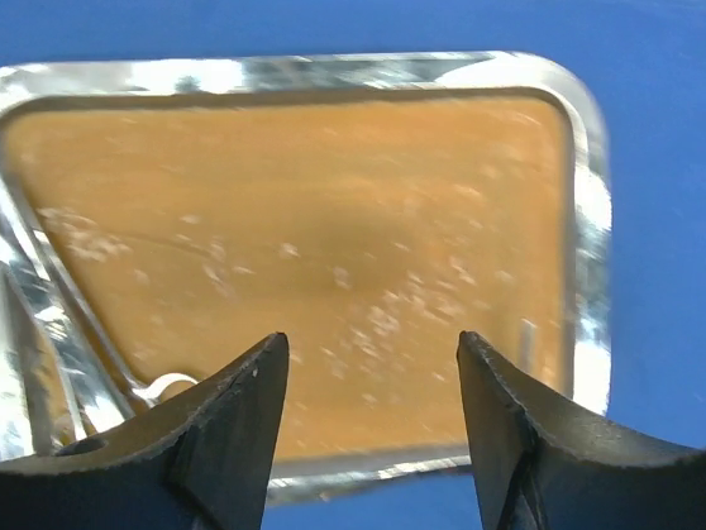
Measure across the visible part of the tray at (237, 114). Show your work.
Physical size ~ 18.9 cm
Opposite edges: (293, 57), (304, 497)
Apparent size = sqrt((304 - 293)**2 + (497 - 57)**2) = 440 px
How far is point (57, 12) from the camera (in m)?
0.18
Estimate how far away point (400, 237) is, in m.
0.21
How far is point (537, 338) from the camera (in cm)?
22.6
